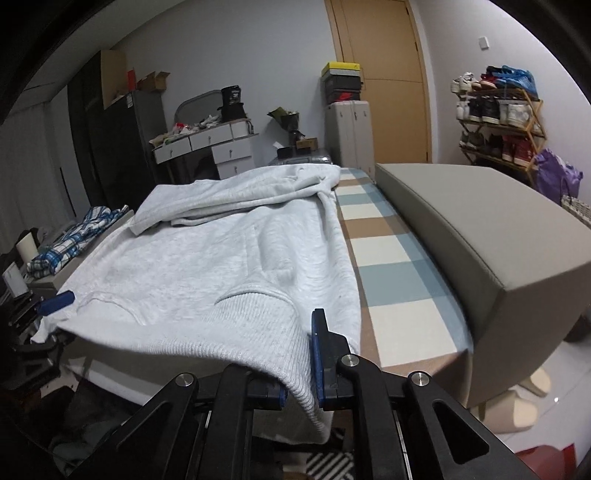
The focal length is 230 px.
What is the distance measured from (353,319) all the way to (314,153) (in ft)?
5.49

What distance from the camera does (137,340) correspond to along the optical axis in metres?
0.10

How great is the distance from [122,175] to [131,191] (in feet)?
0.65

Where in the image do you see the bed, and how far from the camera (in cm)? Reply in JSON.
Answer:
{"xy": [399, 280], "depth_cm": 21.0}

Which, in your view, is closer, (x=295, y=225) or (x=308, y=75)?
(x=295, y=225)

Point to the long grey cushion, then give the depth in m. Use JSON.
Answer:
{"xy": [480, 229], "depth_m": 0.175}

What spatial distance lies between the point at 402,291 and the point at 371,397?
15.3cm

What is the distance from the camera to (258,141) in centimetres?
180.3

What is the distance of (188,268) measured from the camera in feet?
0.84

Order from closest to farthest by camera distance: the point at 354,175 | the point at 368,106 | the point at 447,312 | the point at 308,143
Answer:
the point at 447,312, the point at 354,175, the point at 368,106, the point at 308,143

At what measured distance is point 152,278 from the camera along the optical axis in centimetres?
24.5

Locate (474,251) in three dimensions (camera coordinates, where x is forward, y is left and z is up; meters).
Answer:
(0.154, -0.147, 0.003)

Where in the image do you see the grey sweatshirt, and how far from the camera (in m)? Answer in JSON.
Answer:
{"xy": [221, 258], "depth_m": 0.262}

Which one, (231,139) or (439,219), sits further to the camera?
(231,139)

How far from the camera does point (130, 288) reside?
228mm

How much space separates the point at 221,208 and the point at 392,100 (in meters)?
2.14

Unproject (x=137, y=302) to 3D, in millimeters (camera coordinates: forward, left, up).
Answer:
(202, 183, -52)

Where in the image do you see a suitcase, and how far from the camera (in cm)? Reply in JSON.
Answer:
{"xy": [347, 129], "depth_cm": 148.7}

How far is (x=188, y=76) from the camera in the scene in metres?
1.50

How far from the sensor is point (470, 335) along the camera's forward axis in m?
0.14

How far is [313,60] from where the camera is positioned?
1502 mm
